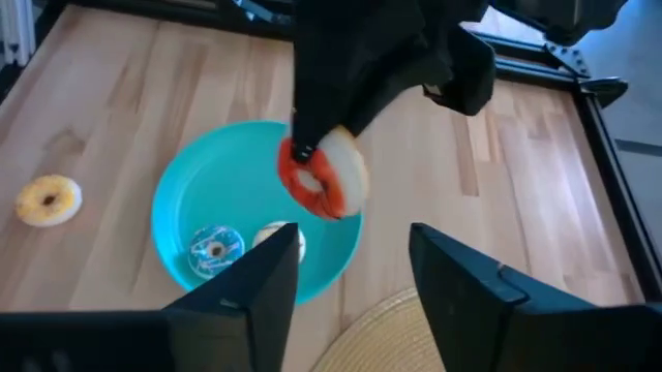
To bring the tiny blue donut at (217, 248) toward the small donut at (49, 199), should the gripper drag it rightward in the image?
no
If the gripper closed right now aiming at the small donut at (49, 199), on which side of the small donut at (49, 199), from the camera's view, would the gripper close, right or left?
right
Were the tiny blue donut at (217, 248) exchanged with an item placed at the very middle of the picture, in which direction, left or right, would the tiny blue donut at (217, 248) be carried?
right
